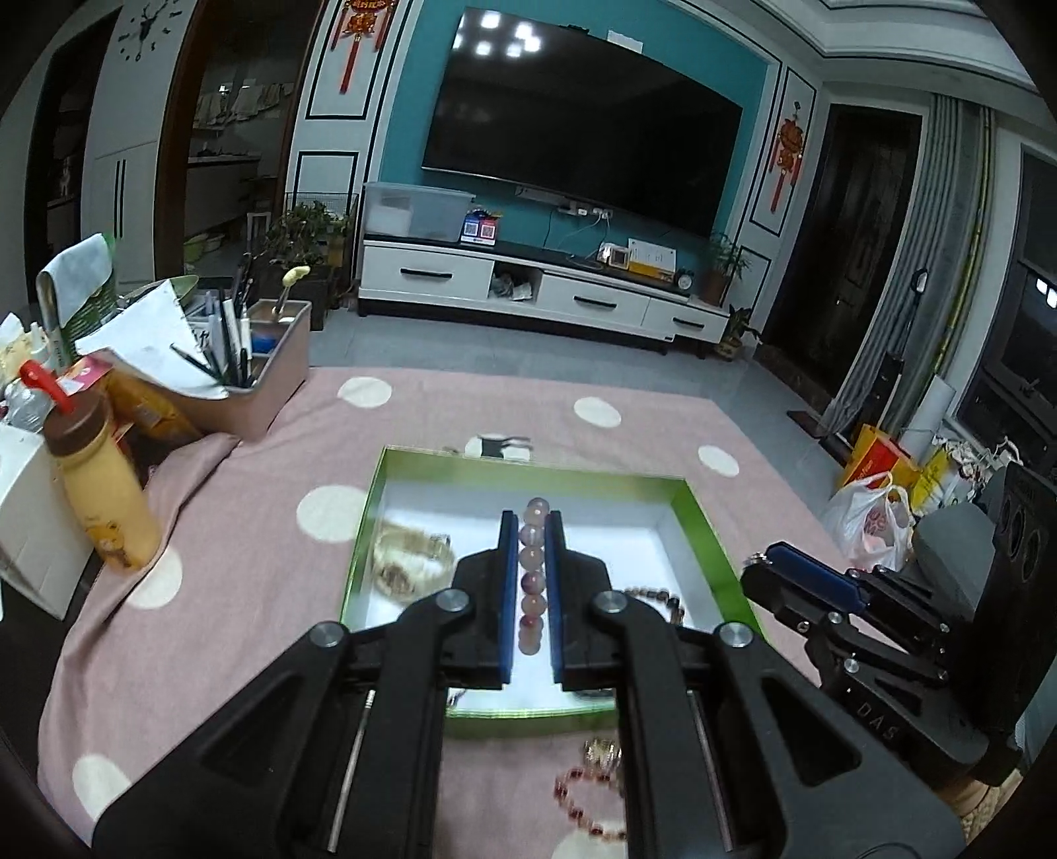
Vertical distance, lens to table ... 11.0 inches
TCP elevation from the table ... 7.2 inches
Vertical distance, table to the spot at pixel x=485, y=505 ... 0.8 inches
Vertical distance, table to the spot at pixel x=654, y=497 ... 1.9 inches
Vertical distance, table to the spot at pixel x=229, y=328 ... 4.2 inches
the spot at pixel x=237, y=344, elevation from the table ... 3.5 inches
